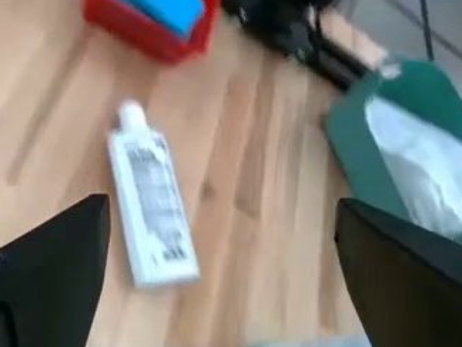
[request] I'd like to know which is nearer the camera: the red basket or the bottle @ (156, 226).
[1] the bottle [2] the red basket
[reply] 1
[request] How wide is the bottle @ (156, 226) from the gripper's point of view?
[1] 0.059 m [2] 0.116 m
[reply] 1
[request] Measure the bottle @ (156, 226) for me, longest side.
[1] 0.131 m [2] 0.093 m [3] 0.066 m [4] 0.183 m
[reply] 4
[request] Give me the direct distance from the bottle @ (156, 226) to the red basket @ (111, 13).
[1] 0.240 m [2] 0.459 m [3] 0.126 m
[reply] 1
